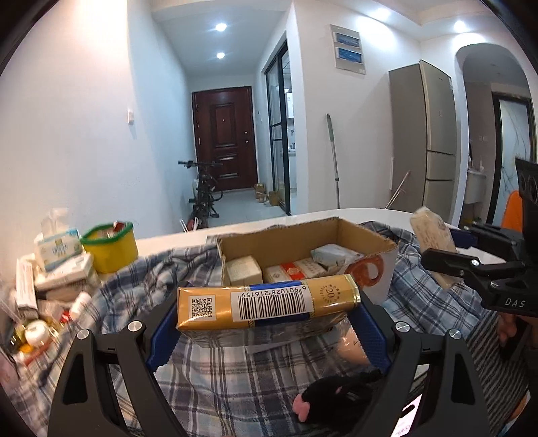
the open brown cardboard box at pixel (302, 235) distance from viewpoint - 33 centimetres
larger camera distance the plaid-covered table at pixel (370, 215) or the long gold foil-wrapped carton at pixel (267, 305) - the plaid-covered table
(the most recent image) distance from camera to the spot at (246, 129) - 377 centimetres
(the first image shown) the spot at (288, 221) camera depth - 60 centimetres
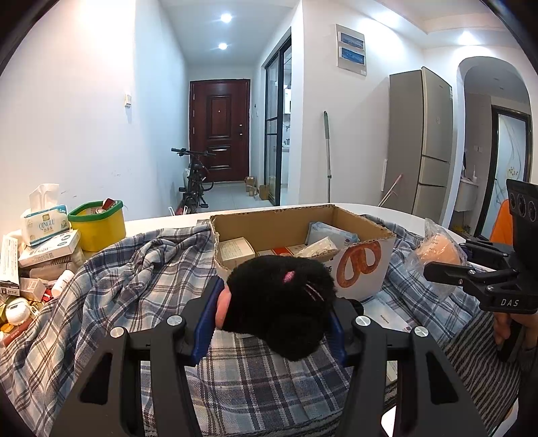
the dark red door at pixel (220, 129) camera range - 365 centimetres
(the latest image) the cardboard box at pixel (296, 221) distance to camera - 32 centimetres
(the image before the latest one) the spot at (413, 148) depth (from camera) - 140 centimetres
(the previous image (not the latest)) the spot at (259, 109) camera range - 323 centimetres
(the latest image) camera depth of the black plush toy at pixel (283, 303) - 8 centimetres
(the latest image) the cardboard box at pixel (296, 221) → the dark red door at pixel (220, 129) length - 395 centimetres
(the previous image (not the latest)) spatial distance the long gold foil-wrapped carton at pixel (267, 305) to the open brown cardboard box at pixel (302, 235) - 25 centimetres
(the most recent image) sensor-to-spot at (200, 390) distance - 13 centimetres
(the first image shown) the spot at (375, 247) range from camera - 27 centimetres
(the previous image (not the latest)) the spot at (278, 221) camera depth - 60 centimetres
